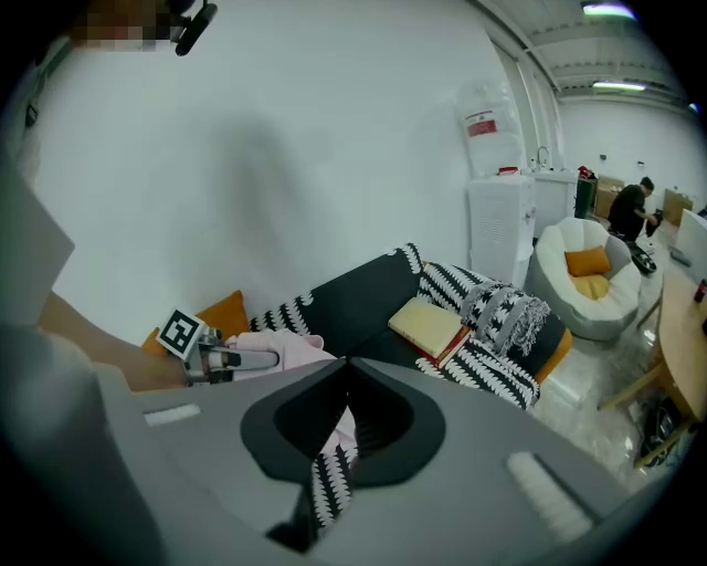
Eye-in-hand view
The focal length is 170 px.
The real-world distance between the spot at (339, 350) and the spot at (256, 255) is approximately five hundred millimetres.
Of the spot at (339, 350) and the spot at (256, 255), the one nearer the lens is the spot at (256, 255).
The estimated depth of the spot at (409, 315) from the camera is six hundred twenty millimetres.
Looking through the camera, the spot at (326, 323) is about six hundred forty-one millimetres away.
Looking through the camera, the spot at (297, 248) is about five hundred ninety-one millimetres away.
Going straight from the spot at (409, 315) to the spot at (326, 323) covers three hundred twenty-six millimetres.
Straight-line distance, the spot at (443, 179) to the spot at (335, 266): six hundred eighty-nine millimetres.
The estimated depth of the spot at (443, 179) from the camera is six hundred eighty-eight millimetres.
